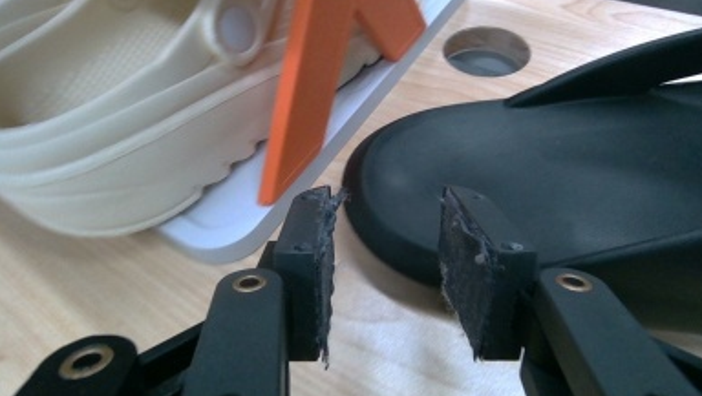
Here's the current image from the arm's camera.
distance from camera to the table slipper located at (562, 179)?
14.2 cm
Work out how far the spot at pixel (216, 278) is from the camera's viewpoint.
16.1 cm
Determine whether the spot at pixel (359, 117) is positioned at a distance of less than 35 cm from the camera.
Yes
